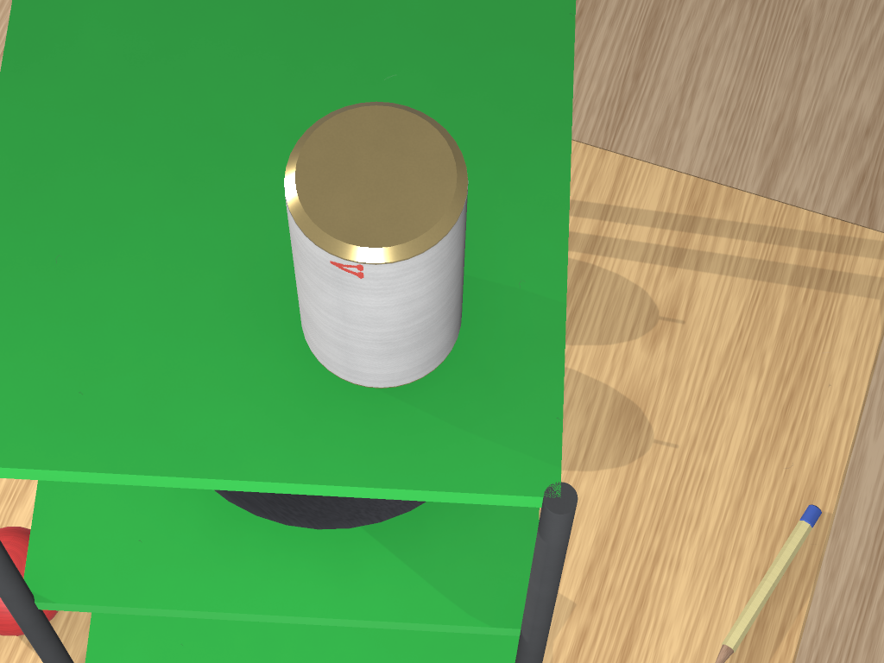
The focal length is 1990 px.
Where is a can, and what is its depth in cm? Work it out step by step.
Position in the image: (378, 242)
Opposite edges: (292, 245), (464, 245)
Apparent size = 464 - 292 = 172 px
Physical size ~ 6.3 cm
Depth = focal length * physical size / apparent size = 1990 * 6.3 / 172 = 72.9 cm
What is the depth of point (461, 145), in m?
0.858
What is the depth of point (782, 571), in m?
1.379
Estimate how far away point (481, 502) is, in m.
0.802
